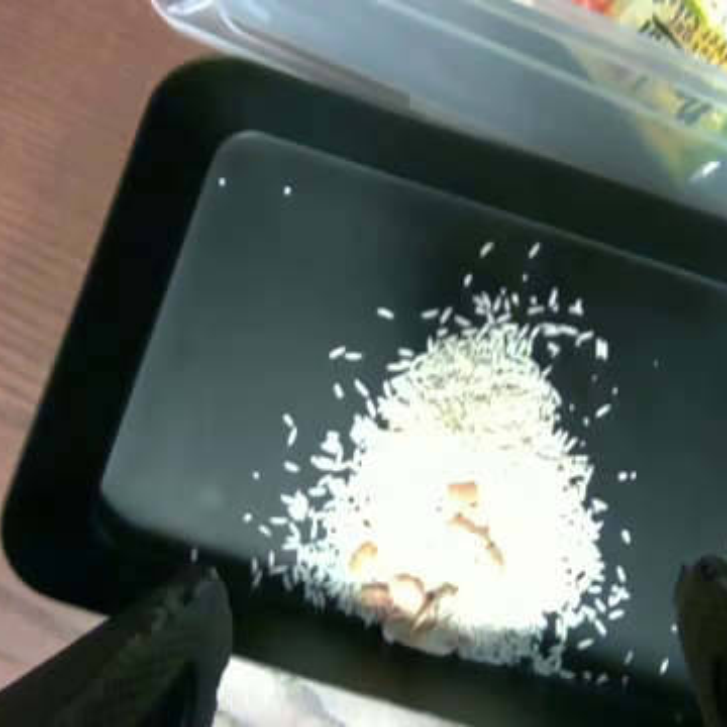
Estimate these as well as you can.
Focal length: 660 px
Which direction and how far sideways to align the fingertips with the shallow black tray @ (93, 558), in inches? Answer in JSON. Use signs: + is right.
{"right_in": -5.0}
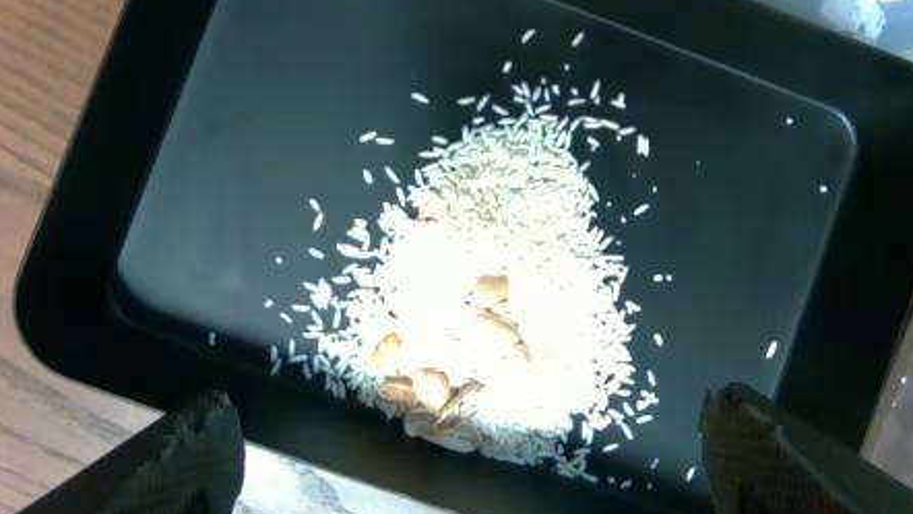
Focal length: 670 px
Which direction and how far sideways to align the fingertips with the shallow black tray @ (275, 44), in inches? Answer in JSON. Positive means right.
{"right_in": -2.7}
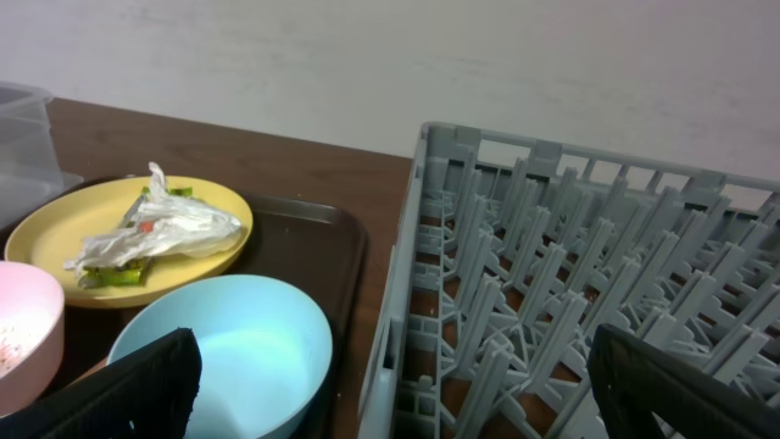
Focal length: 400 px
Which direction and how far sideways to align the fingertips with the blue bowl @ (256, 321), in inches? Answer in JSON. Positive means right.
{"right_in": -3.6}
